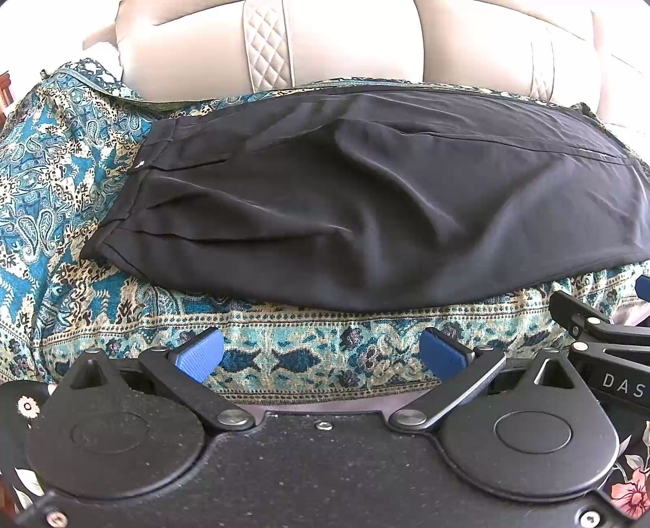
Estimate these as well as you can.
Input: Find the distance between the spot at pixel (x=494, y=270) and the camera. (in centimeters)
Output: Maybe 24.2 cm.
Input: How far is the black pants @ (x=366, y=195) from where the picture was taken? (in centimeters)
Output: The depth is 29.1 cm.
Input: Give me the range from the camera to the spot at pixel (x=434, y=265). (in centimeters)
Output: About 24.6 cm from the camera.
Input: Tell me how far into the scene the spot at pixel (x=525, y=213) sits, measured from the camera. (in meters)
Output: Somewhere near 0.275 m.
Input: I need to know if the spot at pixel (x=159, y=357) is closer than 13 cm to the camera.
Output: yep
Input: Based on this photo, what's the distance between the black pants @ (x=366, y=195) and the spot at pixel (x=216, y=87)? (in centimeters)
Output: Close to 45.1 cm.
